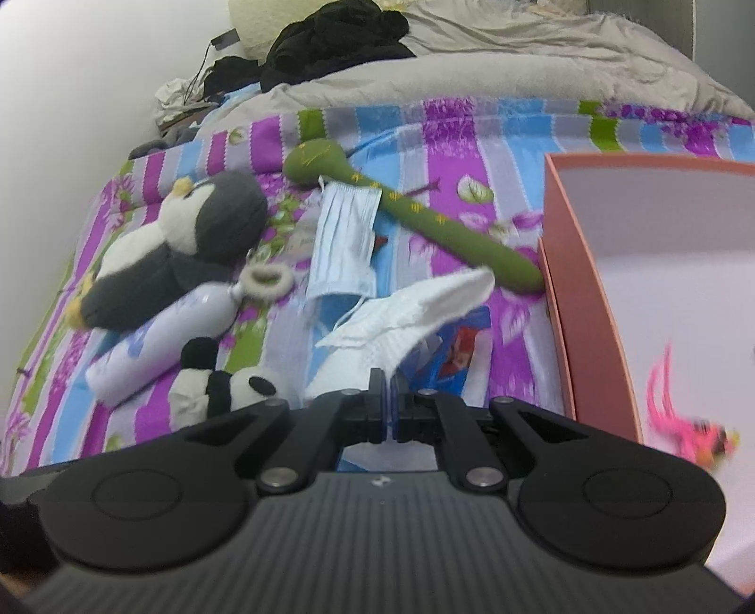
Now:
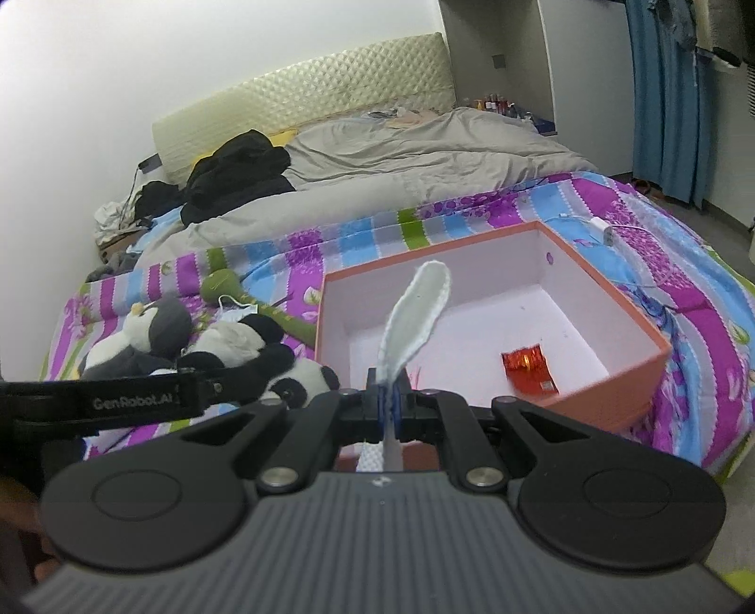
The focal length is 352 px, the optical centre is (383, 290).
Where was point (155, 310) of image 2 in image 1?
[209, 189]
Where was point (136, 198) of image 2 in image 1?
[206, 74]
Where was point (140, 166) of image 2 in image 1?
[213, 42]
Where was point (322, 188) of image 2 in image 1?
[468, 54]
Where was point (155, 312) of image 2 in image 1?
[209, 192]
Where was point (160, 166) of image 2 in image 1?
[237, 42]
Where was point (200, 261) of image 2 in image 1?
[286, 127]
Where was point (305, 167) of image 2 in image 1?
[429, 37]
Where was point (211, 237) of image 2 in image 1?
[305, 98]
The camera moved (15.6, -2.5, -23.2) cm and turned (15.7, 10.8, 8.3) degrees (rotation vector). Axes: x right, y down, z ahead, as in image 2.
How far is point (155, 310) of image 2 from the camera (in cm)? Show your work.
In image 1: (209, 189)
Lens distortion: too large to triangulate
Estimated depth: about 59.5 cm
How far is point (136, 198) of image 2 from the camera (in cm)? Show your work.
In image 1: (206, 74)
Lens distortion: too large to triangulate
Estimated depth: about 167.5 cm
